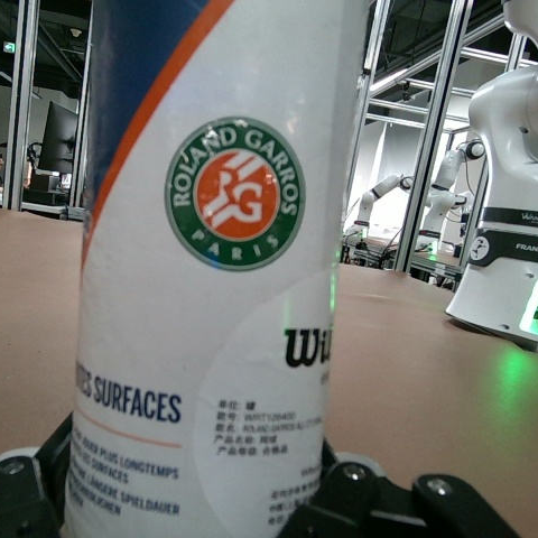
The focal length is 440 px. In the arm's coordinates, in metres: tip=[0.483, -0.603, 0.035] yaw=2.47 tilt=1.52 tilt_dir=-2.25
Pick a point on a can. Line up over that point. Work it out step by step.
Can: at (223, 100)
Spot straight below the gripper: (179, 531)
Gap right in the picture ≈ -0.005 m, ignoring height (the point only appears right of the landing spot because of the viewpoint)
Gap up in the picture ≈ -0.060 m, ignoring height (the point only appears above the landing spot because of the viewpoint)
Picture right, in the arm's axes = (cos(yaw), sin(yaw)) = (cos(2.47), sin(2.47)) = (-0.783, 0.622)
Picture up, in the arm's axes = (-sin(yaw), cos(yaw)) = (-0.622, -0.783)
Move = gap right × picture right + gap up × picture up = -0.005 × (-0.783, 0.622) + (-0.060) × (-0.622, -0.783) = (0.041, 0.044) m
Target = tip + move = (0.483, -0.603) + (0.041, 0.044) = (0.524, -0.559) m
Length of the move = √(0.041² + 0.044²) = 0.060 m
Already lined up (within 0.02 m)? 0.060 ≥ 0.02, so no
